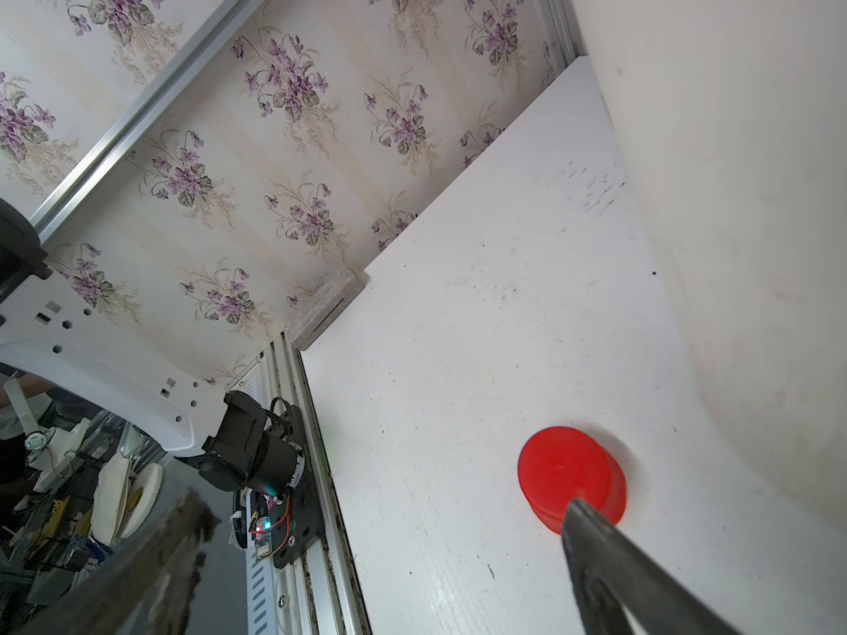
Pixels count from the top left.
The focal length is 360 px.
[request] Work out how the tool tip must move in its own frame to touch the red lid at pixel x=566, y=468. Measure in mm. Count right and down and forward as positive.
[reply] 136, 121, 125
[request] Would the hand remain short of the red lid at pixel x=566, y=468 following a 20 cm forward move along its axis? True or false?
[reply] false
